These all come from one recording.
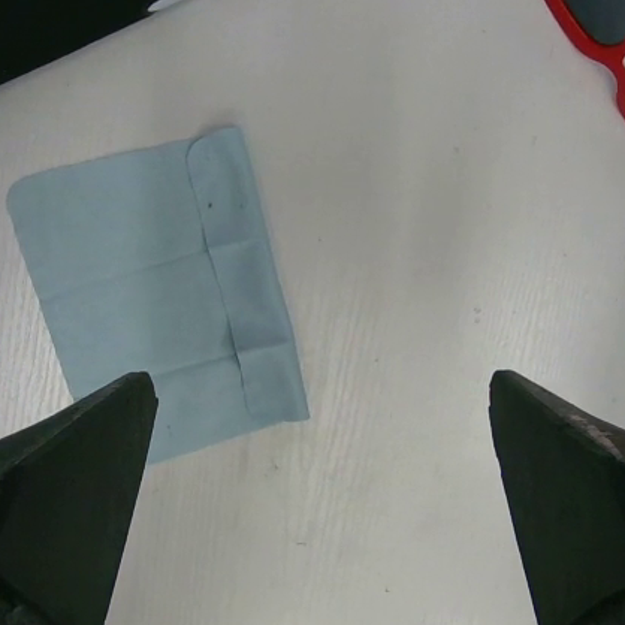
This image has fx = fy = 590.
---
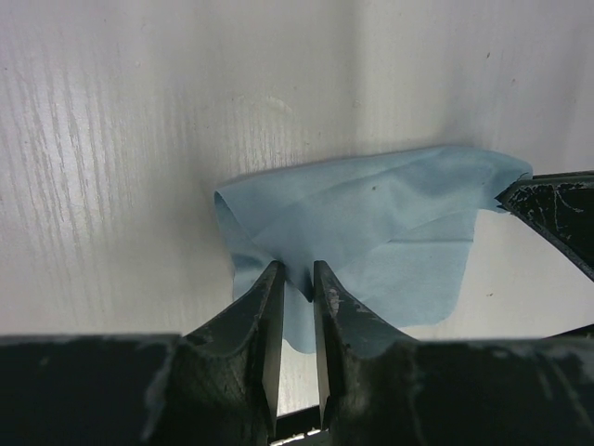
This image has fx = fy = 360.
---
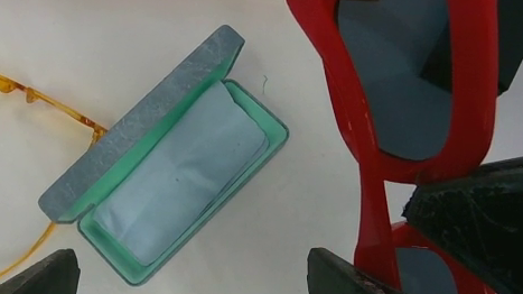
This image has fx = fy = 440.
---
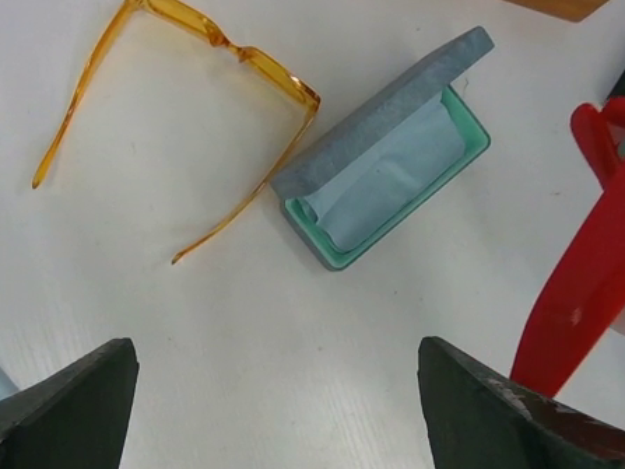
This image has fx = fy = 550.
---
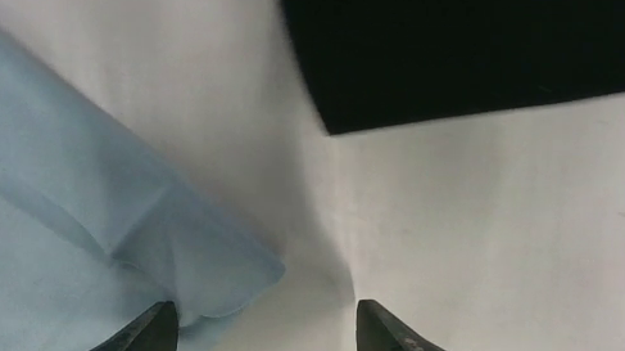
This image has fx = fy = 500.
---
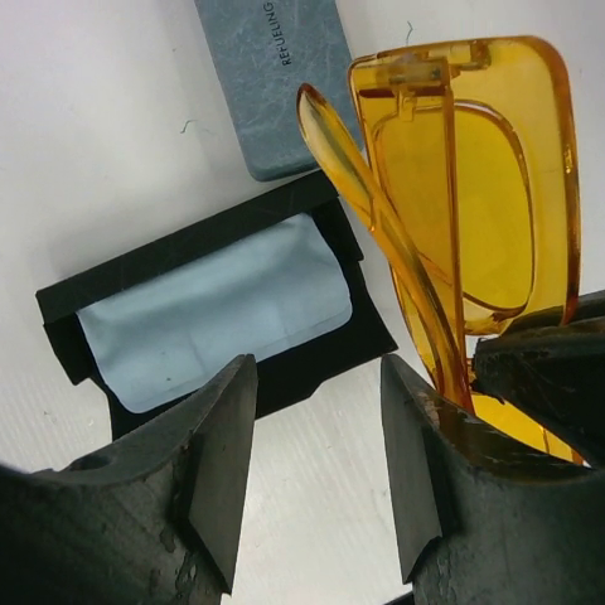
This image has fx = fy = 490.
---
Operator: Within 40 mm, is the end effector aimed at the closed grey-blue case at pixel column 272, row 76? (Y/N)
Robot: Y
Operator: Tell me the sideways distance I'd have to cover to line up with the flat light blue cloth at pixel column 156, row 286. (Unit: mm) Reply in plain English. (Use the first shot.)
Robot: Maybe 73 mm left.
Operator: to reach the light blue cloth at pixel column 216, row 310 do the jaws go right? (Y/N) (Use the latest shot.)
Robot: N
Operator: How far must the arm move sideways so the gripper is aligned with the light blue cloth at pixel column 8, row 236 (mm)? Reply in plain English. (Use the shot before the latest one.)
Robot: For the light blue cloth at pixel column 8, row 236: 70 mm left.
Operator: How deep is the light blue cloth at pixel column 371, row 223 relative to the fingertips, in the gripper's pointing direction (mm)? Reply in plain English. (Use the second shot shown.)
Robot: 24 mm.
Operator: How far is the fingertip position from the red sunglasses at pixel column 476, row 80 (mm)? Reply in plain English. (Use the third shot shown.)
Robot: Approximately 95 mm.
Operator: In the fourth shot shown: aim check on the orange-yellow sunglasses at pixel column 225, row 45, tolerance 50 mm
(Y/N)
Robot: N
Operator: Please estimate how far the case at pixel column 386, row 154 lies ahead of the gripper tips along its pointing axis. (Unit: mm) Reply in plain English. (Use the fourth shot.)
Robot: Approx. 249 mm.
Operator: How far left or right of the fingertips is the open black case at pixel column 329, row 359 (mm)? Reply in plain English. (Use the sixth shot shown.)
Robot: For the open black case at pixel column 329, row 359: 6 mm right.
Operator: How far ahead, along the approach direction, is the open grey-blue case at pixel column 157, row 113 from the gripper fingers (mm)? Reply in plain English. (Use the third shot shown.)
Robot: The open grey-blue case at pixel column 157, row 113 is 124 mm ahead.
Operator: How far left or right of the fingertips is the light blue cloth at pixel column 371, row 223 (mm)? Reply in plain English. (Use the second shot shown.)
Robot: Probably 34 mm right.
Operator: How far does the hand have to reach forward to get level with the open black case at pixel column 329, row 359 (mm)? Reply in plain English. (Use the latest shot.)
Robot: It's 62 mm.
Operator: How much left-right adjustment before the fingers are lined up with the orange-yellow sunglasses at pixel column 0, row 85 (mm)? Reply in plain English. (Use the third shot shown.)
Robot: Roughly 143 mm left for the orange-yellow sunglasses at pixel column 0, row 85.
